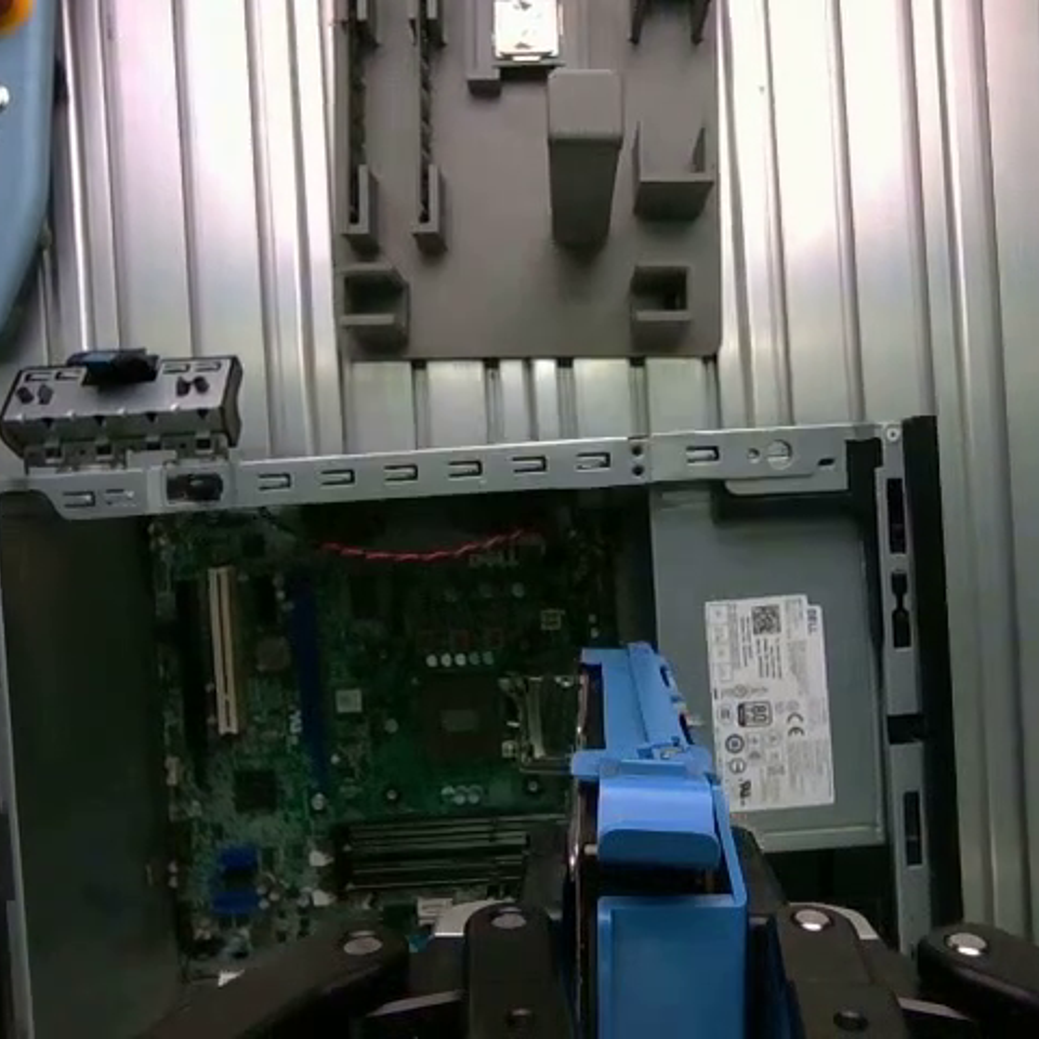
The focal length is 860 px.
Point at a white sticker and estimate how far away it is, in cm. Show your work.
Position in the image: (767, 643)
Opposite edges: (762, 597), (777, 809)
Span in the image = √((777 - 762)² + (809 - 597)²) = 213 px
Actual span ≈ 7.8 cm
Depth = focal length · actual span / span in the image = 860 · 7.8 / 213 = 31.5 cm
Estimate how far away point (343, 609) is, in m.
0.448
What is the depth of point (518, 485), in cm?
29.4
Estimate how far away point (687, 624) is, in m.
0.312
